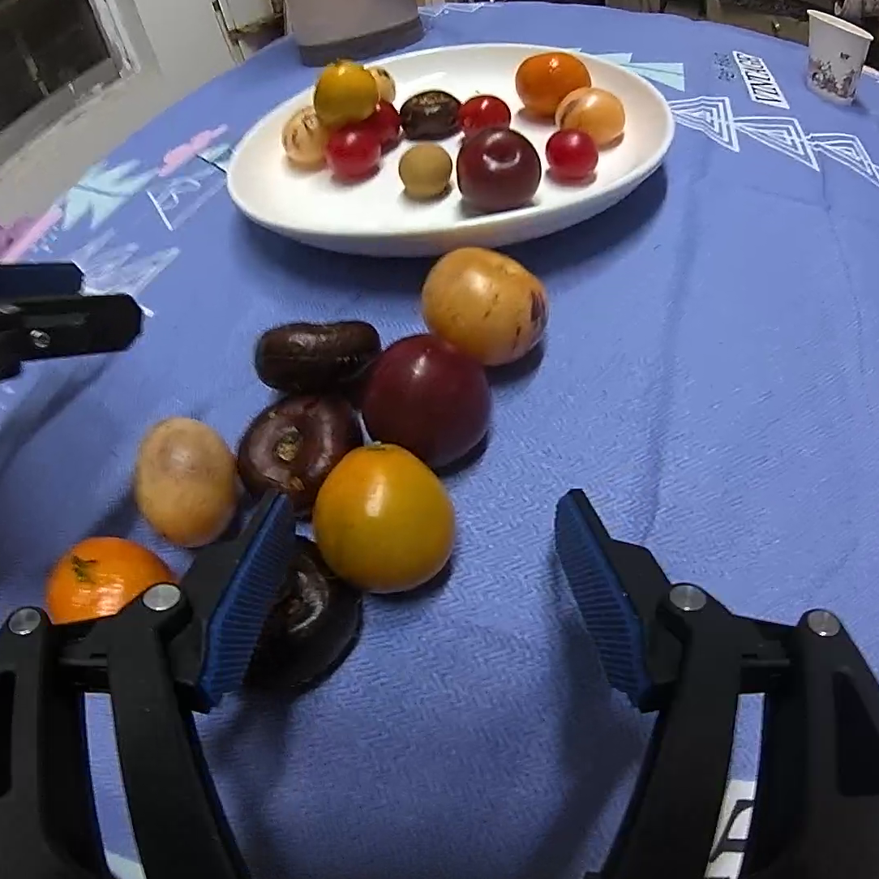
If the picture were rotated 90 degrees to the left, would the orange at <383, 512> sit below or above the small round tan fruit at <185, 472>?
above
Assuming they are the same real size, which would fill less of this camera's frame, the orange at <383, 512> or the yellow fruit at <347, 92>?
the yellow fruit
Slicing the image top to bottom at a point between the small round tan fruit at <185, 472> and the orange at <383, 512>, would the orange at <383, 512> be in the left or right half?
right
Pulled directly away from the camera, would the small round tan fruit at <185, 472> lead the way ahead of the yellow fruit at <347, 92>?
no
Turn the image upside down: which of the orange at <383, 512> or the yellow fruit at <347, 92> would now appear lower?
the yellow fruit
